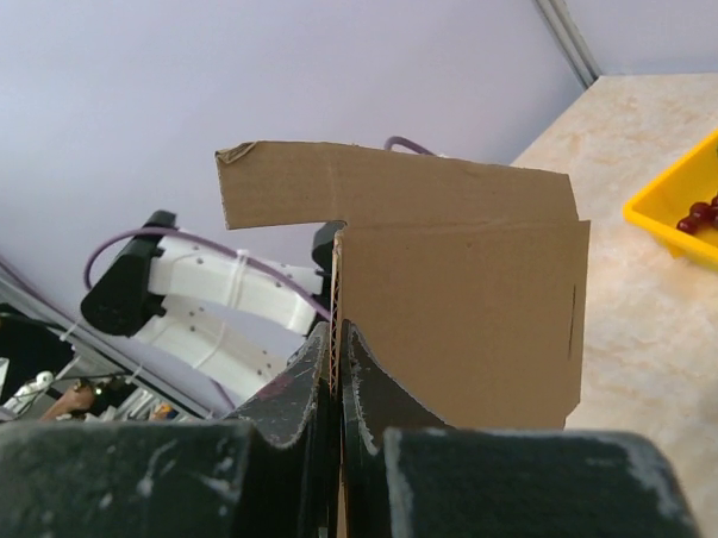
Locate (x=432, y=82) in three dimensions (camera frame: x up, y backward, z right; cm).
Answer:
(34.0, -85.1, 13.5)

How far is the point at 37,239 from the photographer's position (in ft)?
2.51

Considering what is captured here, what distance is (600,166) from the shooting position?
0.71 m

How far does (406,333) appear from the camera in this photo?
0.542ft

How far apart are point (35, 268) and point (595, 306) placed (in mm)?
865

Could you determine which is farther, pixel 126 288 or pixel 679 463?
pixel 126 288

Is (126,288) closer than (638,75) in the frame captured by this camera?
Yes

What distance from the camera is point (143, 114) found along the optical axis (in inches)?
29.19

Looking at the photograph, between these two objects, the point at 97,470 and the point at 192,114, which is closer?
the point at 97,470

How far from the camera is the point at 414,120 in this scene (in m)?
0.87

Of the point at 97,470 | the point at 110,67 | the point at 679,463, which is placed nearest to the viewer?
the point at 97,470

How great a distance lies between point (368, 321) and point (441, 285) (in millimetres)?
37

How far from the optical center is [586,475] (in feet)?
0.10

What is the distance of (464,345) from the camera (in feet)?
0.61

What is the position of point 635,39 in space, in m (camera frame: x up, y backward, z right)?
(0.375, -0.762, 0.452)

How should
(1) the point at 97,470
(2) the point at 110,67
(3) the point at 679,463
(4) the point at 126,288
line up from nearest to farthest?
(1) the point at 97,470, (3) the point at 679,463, (4) the point at 126,288, (2) the point at 110,67

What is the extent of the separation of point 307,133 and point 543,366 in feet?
2.25

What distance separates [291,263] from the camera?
35.56 inches

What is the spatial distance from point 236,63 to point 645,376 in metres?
0.72

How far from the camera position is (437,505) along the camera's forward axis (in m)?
0.03

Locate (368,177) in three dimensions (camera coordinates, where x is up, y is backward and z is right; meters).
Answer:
(0.031, -0.158, 0.003)

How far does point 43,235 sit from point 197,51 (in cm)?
39.7

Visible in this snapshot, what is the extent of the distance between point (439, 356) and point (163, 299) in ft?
1.39
